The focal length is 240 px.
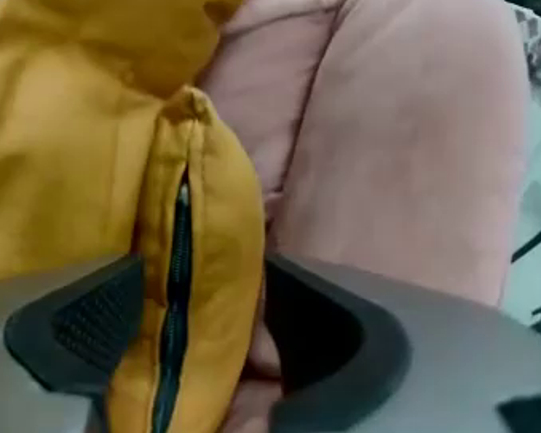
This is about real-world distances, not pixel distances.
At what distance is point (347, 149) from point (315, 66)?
9.5cm

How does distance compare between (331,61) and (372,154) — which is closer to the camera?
(372,154)

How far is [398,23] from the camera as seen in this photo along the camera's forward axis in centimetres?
11.8

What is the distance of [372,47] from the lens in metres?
0.13

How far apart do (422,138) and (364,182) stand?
3.8 cm

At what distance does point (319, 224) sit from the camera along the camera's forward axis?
158 mm

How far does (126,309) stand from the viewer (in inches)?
3.33

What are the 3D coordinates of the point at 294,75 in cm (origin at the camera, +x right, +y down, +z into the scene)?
(2.6, -11.9, 18.9)

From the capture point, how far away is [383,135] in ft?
0.42

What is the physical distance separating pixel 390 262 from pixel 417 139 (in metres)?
0.06

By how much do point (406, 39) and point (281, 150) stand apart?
13.0 centimetres

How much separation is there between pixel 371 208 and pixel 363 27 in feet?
0.39

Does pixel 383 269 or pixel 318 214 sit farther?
pixel 318 214

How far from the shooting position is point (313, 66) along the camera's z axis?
0.18 meters

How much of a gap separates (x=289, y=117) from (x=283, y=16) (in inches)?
3.58

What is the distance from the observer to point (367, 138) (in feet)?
0.44

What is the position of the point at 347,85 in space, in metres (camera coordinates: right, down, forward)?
(0.054, -0.081, 0.144)

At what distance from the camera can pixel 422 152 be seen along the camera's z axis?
11.8cm

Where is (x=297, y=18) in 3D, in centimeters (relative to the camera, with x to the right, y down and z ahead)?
(3.4, -16.4, 16.6)

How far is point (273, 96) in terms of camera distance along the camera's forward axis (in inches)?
7.75
